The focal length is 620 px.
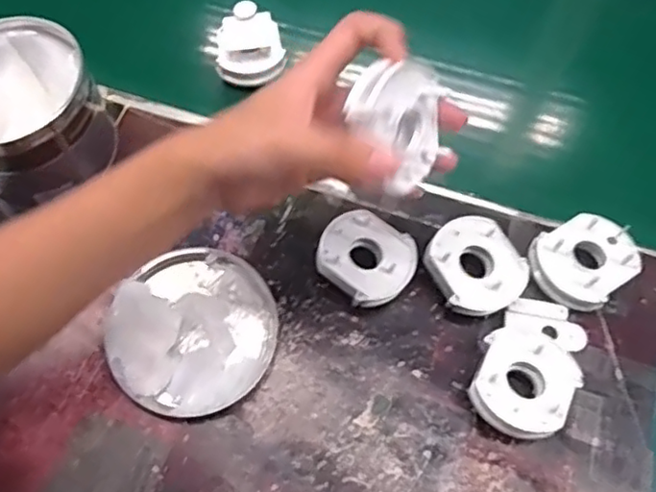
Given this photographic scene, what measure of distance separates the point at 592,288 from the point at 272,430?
9.89 inches

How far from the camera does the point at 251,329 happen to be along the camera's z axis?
0.48 meters

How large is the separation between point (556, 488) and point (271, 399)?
7.83 inches

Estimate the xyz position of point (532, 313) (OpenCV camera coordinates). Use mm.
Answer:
(150, 50, 491)

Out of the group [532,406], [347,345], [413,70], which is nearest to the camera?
[413,70]

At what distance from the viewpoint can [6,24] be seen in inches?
18.49

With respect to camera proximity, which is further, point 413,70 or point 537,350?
point 537,350

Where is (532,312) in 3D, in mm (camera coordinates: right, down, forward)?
(150, 49, 491)

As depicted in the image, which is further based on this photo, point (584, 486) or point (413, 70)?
point (584, 486)

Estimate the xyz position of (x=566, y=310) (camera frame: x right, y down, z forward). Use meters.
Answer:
(0.172, 0.047, 0.487)

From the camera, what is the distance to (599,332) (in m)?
0.49

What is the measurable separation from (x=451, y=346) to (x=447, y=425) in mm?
58

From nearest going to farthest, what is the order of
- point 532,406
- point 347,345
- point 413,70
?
point 413,70
point 532,406
point 347,345

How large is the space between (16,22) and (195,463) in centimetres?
37.7

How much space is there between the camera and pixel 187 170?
0.35 m

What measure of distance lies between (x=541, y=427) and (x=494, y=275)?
0.11 m

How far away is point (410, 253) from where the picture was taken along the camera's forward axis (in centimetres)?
47.6

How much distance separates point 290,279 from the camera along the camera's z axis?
0.50 metres

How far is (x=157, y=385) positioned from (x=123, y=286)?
8.0 cm

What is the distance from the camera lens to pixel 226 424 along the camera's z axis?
0.45 meters

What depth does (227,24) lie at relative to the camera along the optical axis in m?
0.57

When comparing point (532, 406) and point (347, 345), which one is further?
point (347, 345)

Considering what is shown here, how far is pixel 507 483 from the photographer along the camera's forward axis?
1.454ft
